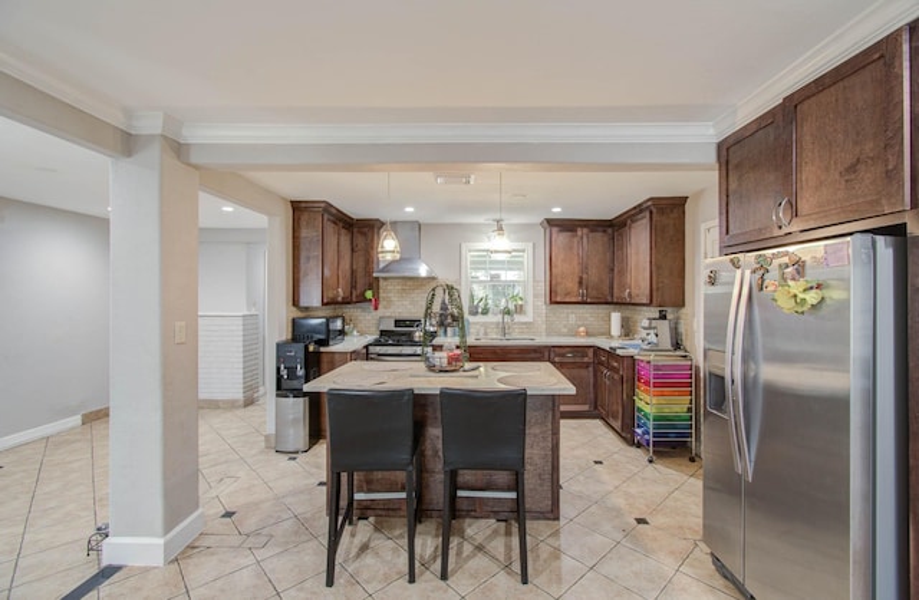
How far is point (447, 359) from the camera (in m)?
2.916
